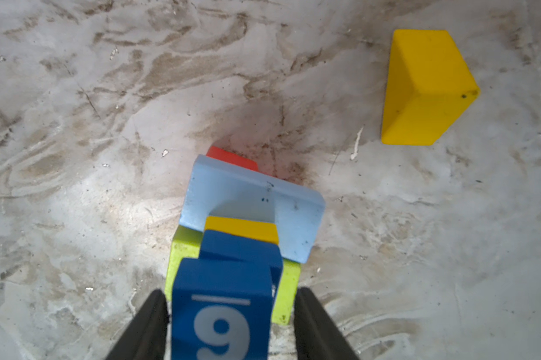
To help someone find the yellow wedge block at pixel [425, 87], should I tell them to look right of the blue numbered cube at pixel [222, 325] in the image?
Answer: Yes
If this shot were displayed mirrored, like a selfie preview, is the blue numbered cube at pixel [222, 325] on the left or right of the yellow wedge block at pixel [425, 87]?
Answer: Right
Is the claim 'the blue numbered cube at pixel [222, 325] is nearer the camera than the yellow wedge block at pixel [425, 87]' false?
Answer: No
